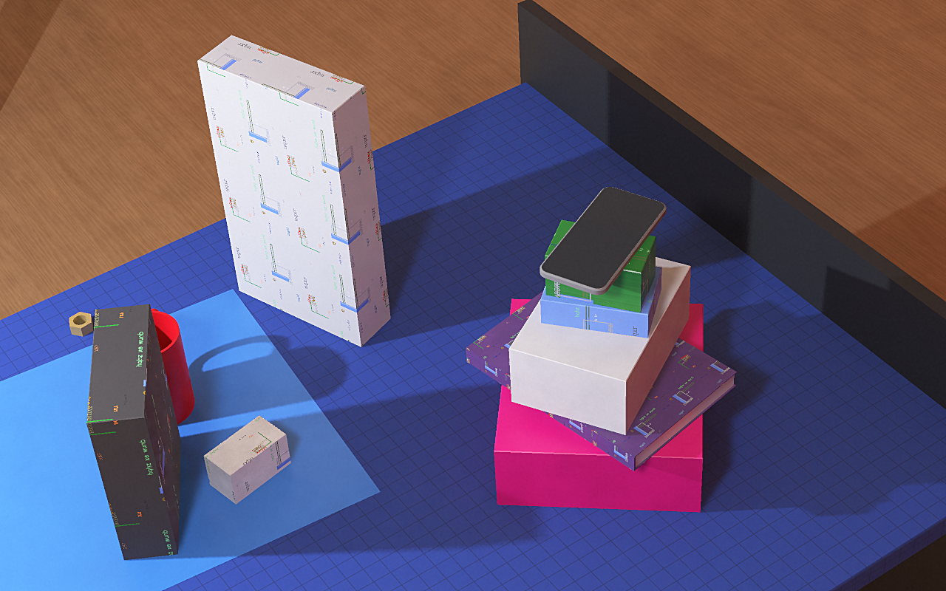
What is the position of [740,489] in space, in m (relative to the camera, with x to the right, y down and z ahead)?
(0.281, 0.204, 1.939)

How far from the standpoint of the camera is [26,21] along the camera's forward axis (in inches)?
149.73

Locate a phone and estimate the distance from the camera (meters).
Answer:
[603, 241], 1.824 meters

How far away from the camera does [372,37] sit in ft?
12.12

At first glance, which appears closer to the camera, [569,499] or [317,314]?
[569,499]

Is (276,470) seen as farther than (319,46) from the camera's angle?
No

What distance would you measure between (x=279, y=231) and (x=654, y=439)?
51.1cm

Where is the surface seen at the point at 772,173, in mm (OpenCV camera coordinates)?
(537, -219, 3311)

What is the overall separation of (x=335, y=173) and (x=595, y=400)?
0.37m

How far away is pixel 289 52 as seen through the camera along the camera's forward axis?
3.67 meters

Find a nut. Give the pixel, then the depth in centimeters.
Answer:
[83, 327], 215.8 centimeters

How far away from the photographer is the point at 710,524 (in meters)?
1.91

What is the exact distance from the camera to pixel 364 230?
2042mm

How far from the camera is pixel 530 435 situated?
74.71 inches

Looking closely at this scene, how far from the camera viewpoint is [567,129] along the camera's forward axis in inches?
95.09

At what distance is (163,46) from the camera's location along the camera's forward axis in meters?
3.71

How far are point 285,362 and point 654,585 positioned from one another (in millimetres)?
523

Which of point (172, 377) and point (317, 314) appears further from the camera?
point (317, 314)

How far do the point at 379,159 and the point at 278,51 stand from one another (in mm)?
1351
